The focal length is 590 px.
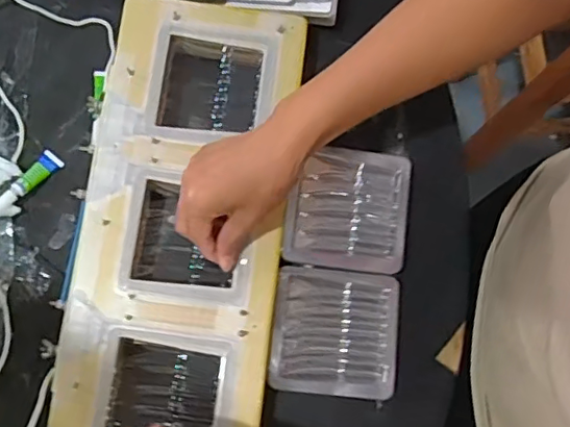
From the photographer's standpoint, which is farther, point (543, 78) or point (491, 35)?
point (543, 78)

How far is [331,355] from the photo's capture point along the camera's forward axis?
1.655ft

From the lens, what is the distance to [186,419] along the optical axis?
473mm

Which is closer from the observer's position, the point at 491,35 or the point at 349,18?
the point at 491,35

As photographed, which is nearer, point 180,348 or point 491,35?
point 491,35

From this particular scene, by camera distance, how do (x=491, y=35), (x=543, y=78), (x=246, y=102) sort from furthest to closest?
(x=543, y=78), (x=246, y=102), (x=491, y=35)

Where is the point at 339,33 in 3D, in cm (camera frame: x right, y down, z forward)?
(5.1, -17.3, 57.8)

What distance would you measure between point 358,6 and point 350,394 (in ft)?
1.20

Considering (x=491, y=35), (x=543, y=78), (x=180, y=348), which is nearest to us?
(x=491, y=35)

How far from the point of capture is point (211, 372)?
0.48 meters

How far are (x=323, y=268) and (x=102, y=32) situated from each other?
308mm

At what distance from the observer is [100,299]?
478mm

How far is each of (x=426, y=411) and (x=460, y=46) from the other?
308 mm

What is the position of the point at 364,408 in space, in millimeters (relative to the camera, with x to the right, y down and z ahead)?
(68, 170, 517)

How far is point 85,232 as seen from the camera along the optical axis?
490 mm

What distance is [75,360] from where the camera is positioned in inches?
18.41

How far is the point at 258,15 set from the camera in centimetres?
53.7

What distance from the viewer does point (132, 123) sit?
1.663ft

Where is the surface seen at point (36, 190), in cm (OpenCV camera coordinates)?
(-22.6, -2.2, 52.3)

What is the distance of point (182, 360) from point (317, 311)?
4.78 inches

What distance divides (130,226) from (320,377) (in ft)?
0.67

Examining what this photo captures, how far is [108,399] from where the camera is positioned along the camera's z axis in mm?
468

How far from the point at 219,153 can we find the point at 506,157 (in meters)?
0.94
